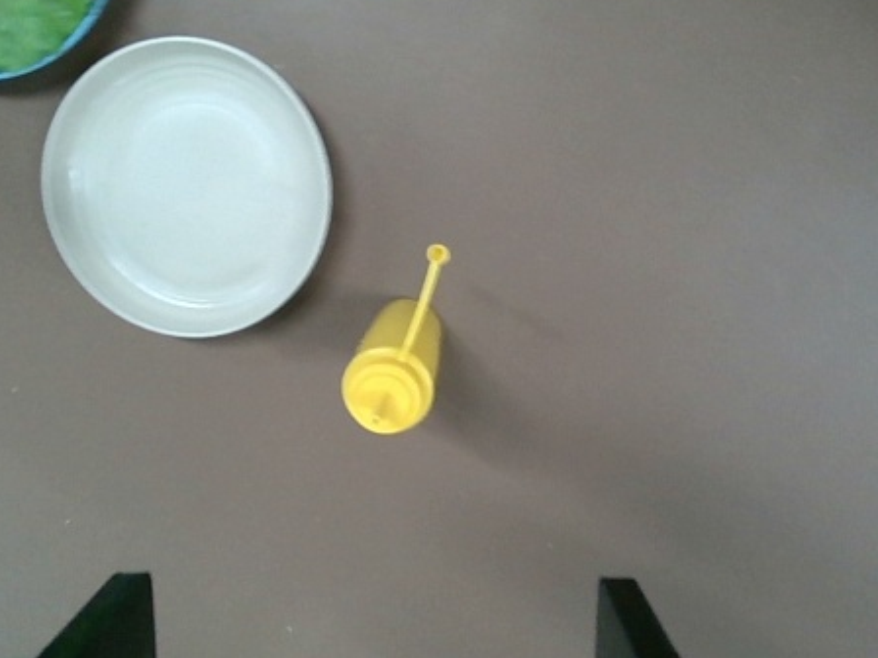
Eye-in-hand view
What's the cream plate's width (meters)? A rough figure will do. 0.20 m
Looking at this photo, what's the depth of the cream plate (meters)? A rough figure will do. 0.52 m
